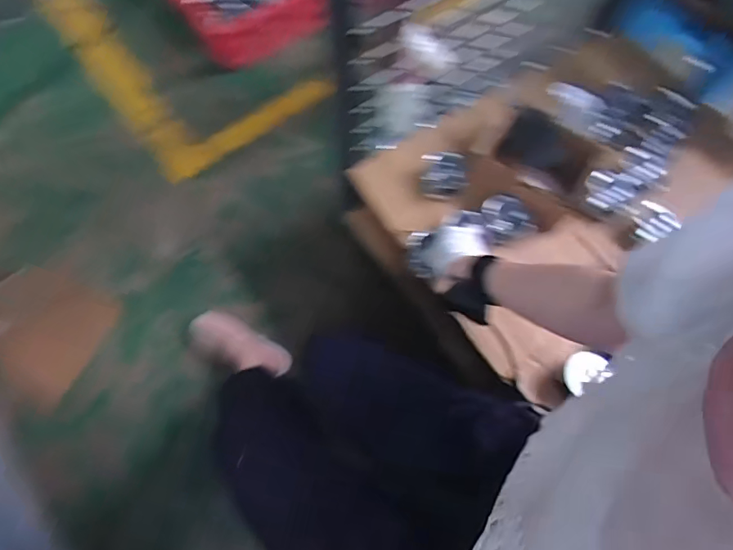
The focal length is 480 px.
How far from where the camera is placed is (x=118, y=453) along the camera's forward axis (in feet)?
3.295

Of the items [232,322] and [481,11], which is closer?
[481,11]

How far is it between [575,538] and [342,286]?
112.4 cm

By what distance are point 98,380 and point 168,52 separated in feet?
2.943

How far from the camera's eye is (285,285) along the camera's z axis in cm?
134.3

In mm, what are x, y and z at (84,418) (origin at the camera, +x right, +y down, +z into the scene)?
(-577, 294, 986)

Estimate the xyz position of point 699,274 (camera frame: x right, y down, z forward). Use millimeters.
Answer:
(240, 0, 346)

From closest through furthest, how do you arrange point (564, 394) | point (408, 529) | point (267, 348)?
point (408, 529)
point (564, 394)
point (267, 348)

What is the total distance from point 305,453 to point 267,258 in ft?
2.496

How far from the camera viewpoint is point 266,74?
54.24 inches

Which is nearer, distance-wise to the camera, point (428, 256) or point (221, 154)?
point (428, 256)

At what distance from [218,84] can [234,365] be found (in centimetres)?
81.8

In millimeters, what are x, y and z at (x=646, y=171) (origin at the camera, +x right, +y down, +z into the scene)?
(489, -181, 840)

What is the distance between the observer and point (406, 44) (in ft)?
2.460

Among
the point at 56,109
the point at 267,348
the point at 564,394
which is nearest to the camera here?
the point at 564,394

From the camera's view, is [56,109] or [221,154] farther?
[56,109]

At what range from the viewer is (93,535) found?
920mm

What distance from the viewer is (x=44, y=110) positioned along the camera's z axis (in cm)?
144.9

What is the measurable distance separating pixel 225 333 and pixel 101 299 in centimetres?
26.2

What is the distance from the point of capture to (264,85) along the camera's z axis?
1.396 m

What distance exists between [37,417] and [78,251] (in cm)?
39.6

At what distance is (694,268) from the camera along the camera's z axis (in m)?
0.352

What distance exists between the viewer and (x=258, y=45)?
134.2cm
